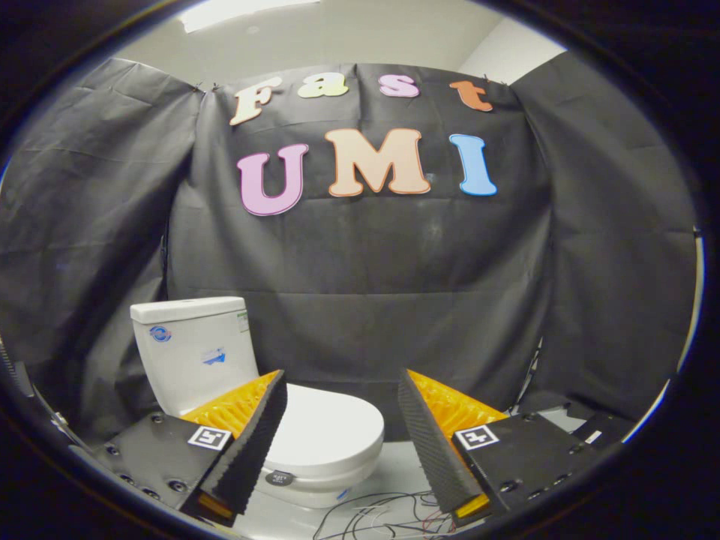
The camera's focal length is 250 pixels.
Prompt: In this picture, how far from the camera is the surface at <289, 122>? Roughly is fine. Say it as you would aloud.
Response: Seventy-nine centimetres

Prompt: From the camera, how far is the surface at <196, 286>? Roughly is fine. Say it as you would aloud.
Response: Eighty-two centimetres

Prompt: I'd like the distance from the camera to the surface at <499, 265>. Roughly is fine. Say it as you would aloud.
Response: Eighty-three centimetres

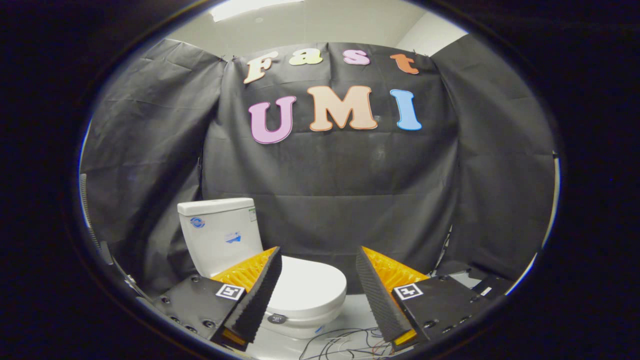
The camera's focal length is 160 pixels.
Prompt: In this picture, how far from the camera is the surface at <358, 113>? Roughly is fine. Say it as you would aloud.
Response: Seventy-six centimetres

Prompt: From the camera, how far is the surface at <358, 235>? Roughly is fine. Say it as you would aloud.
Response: Eighty-five centimetres

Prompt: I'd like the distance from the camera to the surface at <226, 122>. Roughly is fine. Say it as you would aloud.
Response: Eighty-five centimetres

